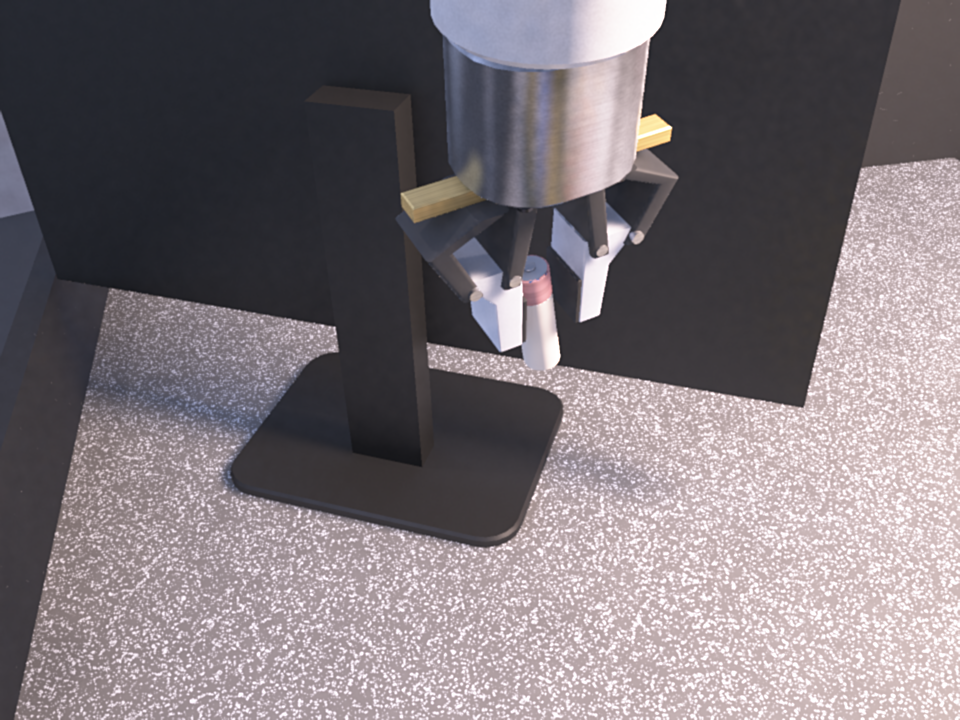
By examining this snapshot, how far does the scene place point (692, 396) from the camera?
76.3 cm

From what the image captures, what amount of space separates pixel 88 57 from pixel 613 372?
390mm

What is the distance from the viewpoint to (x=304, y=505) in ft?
2.194

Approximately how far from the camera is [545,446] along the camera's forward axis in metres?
0.704

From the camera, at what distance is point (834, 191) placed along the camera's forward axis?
50.4 centimetres

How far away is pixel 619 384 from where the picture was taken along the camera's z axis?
77.7 centimetres

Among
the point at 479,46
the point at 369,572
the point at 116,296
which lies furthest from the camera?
the point at 116,296

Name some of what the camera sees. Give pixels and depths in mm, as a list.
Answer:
- monitor (230, 219): 643 mm

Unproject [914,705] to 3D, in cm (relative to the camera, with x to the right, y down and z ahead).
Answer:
(24.6, 19.6, 53.9)

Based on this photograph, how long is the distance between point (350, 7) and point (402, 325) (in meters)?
0.196

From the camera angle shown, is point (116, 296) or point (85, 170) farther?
point (116, 296)

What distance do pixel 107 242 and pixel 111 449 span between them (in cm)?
15.8

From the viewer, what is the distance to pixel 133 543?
650mm

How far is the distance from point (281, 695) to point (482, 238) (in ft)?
1.134

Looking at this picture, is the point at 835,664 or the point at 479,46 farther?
the point at 835,664

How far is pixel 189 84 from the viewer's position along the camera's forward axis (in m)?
0.590

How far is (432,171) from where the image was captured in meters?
0.573

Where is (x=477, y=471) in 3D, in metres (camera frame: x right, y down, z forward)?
(-0.002, 0.080, 0.685)
